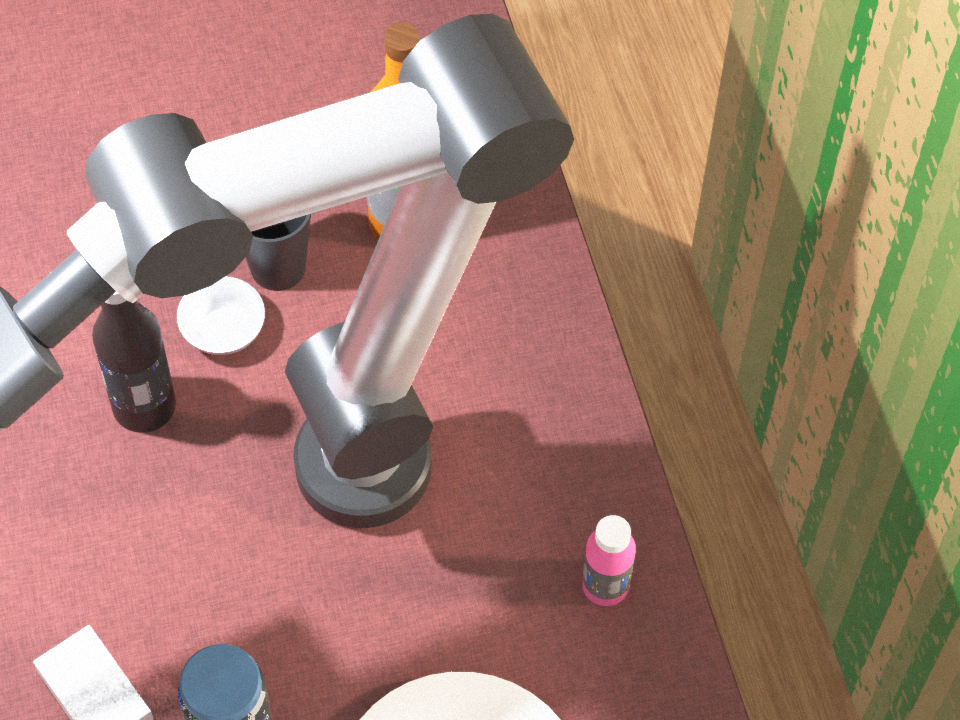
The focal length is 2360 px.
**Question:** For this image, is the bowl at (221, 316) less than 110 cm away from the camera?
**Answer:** No

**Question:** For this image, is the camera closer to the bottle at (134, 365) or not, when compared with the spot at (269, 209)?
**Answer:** No

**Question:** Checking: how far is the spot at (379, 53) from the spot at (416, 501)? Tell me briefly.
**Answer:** ~51 cm

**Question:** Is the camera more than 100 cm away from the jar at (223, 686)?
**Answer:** Yes

